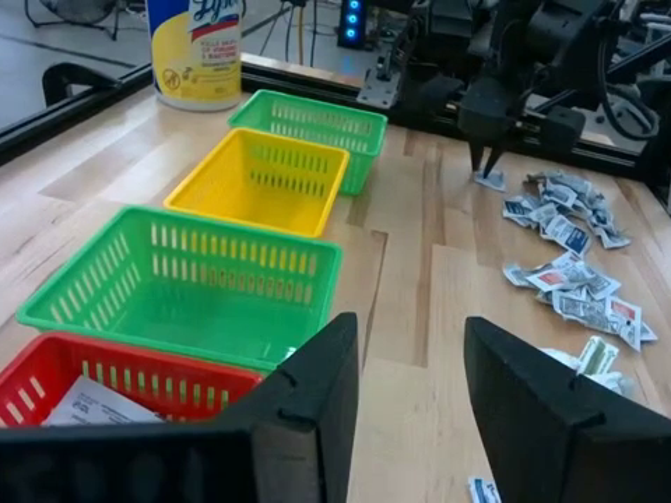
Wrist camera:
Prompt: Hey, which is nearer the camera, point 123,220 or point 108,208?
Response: It looks like point 123,220 is nearer.

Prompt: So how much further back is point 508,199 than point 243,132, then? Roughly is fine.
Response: 8 centimeters, approximately.

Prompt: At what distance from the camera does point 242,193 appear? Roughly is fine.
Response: Point 242,193 sits about 45 centimeters away.

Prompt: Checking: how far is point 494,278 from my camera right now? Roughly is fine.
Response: 40 centimeters from the camera.

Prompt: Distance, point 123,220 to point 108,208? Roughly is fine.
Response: Just about 12 centimeters.

